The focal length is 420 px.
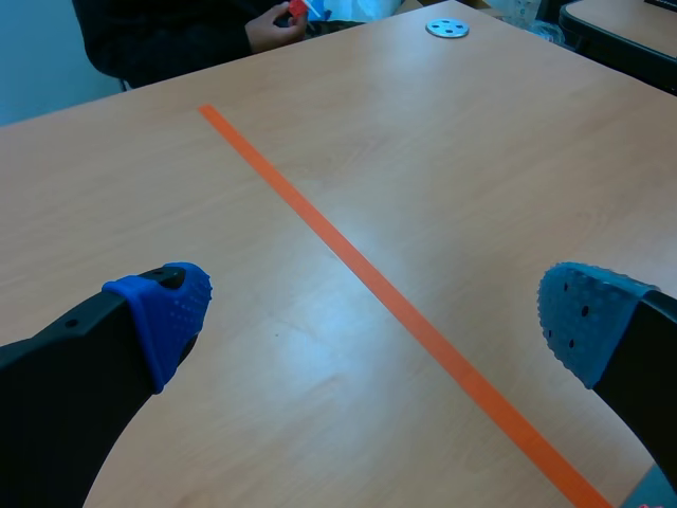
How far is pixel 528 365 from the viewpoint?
1.057 ft

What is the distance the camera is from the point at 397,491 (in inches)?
10.54

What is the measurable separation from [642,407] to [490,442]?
229 millimetres

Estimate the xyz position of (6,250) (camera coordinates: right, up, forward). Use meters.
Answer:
(-0.305, 0.011, 0.375)

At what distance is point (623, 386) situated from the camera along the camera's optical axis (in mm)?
87

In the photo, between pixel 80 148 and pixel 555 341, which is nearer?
pixel 555 341

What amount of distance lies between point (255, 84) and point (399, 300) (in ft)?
1.178

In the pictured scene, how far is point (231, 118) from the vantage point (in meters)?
0.498

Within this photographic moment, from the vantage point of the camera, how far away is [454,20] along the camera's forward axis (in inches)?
27.06

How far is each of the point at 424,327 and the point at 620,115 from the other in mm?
429

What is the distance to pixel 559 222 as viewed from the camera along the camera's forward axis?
16.18 inches

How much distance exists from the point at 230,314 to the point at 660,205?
45.0cm

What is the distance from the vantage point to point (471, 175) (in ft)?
1.470

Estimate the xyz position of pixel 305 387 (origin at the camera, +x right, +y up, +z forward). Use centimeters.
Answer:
(-2.7, -9.3, 30.7)

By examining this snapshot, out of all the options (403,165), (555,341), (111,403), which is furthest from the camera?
(403,165)

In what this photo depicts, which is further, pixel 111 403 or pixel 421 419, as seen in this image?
pixel 421 419

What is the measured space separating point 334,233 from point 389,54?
0.354 metres

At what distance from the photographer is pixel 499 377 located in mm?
316

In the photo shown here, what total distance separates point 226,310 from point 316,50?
432 mm

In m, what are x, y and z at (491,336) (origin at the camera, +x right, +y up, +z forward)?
(0.121, -0.060, 0.336)

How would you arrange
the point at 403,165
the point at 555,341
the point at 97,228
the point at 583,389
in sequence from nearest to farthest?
1. the point at 555,341
2. the point at 583,389
3. the point at 97,228
4. the point at 403,165

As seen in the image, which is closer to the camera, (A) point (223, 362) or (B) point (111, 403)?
(B) point (111, 403)

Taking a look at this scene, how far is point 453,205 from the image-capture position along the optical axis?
420 mm
